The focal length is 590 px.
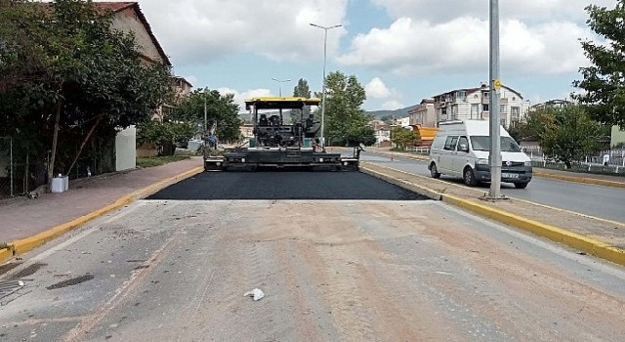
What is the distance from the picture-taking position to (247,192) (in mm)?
15438

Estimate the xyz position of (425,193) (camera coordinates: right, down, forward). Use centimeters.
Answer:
(286, 58, 1496)

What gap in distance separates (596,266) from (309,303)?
3.86 meters

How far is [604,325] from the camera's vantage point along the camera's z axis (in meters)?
4.93

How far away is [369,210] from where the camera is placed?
11930 millimetres

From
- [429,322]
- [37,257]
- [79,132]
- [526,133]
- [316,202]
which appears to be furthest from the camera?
[526,133]

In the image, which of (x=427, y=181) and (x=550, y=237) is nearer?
(x=550, y=237)

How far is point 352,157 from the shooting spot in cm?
2533

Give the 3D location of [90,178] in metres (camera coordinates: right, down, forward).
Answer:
(-6.91, 0.23, 18.36)

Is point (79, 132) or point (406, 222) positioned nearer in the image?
point (406, 222)

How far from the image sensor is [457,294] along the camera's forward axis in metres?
5.82

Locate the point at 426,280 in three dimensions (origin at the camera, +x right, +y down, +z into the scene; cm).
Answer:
(122, 118, 634)

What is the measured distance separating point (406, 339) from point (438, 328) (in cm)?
39

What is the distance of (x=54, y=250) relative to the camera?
816 cm

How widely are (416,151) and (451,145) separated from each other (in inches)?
1803

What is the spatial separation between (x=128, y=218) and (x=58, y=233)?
6.61 ft

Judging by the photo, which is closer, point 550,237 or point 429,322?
point 429,322

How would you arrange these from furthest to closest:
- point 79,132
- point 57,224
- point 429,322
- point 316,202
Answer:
point 79,132 > point 316,202 > point 57,224 > point 429,322

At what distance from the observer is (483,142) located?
1909 cm

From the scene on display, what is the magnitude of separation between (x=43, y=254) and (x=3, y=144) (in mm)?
7257

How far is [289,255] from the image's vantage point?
7.54 meters

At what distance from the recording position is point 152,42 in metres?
46.1

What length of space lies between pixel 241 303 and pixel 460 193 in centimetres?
973
